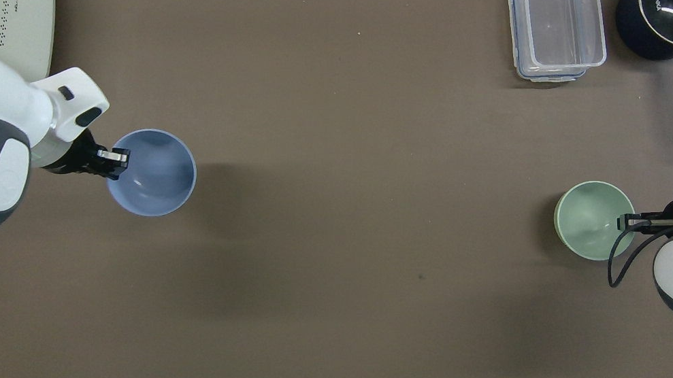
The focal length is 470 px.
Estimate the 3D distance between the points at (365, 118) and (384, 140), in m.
0.054
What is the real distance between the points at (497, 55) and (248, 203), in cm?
54.3
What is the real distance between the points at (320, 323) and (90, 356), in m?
0.405
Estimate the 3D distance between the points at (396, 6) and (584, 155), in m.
0.445
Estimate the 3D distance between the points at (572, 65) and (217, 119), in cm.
67.2
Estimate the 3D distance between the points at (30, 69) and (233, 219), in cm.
43.7
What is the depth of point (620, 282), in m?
0.812
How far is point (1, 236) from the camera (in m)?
0.845
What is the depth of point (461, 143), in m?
0.859
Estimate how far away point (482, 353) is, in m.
0.816
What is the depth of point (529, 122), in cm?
87.0
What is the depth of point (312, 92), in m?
0.876
